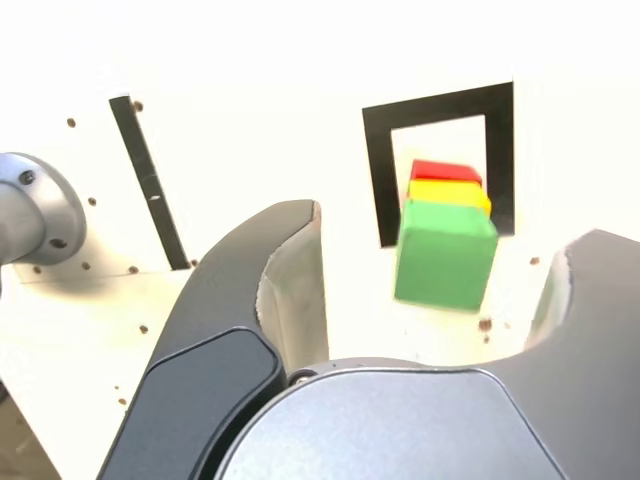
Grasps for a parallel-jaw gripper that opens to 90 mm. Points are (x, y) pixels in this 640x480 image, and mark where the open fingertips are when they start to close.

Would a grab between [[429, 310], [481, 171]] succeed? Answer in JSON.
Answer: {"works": true}

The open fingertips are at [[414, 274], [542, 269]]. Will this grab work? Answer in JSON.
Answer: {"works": false, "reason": "finger_hits_object"}

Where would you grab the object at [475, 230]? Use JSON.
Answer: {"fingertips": [[378, 228], [501, 248]]}

